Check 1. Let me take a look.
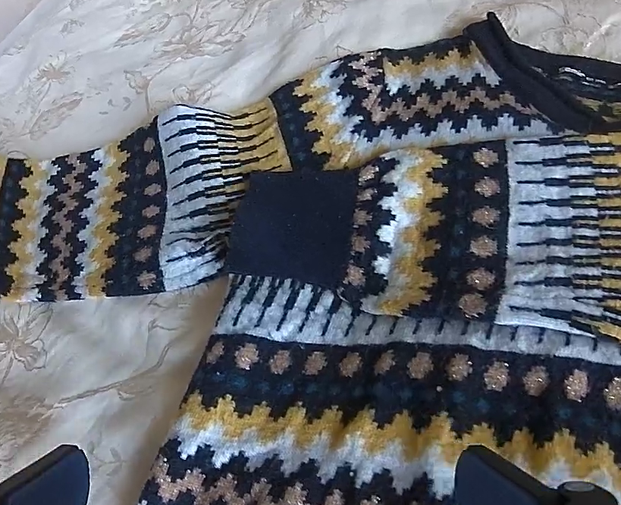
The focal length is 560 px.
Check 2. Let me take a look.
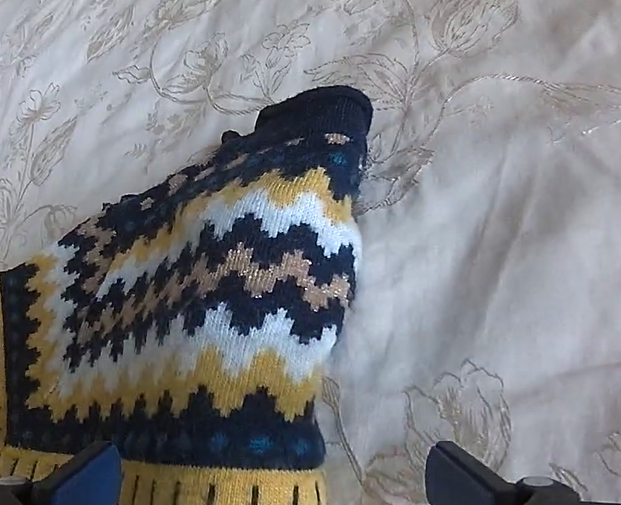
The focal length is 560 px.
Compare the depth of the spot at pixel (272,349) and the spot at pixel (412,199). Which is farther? spot at pixel (412,199)
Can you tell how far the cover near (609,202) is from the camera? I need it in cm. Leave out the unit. 19.2
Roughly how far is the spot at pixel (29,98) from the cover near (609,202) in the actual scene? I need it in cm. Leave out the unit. 50.9
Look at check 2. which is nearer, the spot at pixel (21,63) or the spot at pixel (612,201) spot at pixel (612,201)
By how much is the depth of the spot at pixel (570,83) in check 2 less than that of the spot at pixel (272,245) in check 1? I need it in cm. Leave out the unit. 7.3
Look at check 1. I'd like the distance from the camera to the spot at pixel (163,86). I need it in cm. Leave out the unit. 42.7
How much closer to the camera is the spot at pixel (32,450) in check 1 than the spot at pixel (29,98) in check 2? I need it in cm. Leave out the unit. 22.3
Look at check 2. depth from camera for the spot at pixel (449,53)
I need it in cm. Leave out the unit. 26.3
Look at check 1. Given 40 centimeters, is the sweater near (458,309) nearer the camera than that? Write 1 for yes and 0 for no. 1
